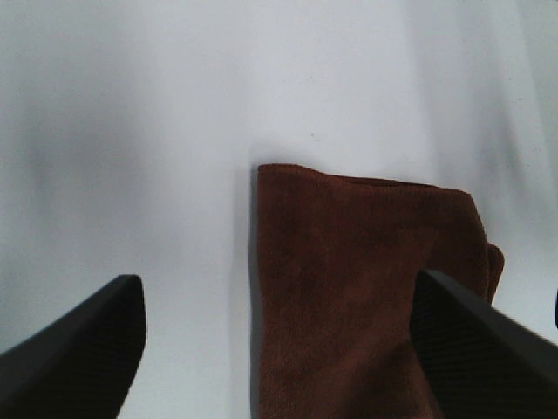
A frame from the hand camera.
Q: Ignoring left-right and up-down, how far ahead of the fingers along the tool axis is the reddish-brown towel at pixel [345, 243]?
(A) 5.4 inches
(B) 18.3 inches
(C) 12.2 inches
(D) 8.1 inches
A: A
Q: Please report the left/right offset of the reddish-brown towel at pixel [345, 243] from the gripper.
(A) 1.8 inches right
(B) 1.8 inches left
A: A
